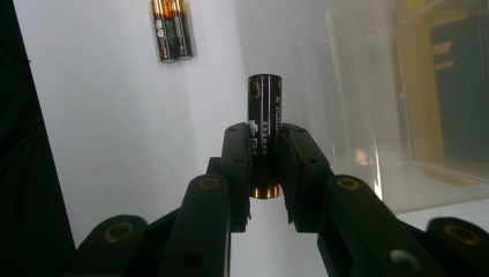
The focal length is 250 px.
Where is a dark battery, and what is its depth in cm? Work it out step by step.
Location: (167, 43)
Edges: (155, 32), (175, 29)
Span in the image = √((175 - 155)² + (32 - 29)²) = 20 px
Physical span ≈ 1.6 cm
Depth = focal length × physical span / span in the image = 250 × 1.6 / 20 = 20.0 cm
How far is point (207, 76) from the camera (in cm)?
22.2
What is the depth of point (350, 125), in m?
0.232
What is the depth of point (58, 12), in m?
0.210
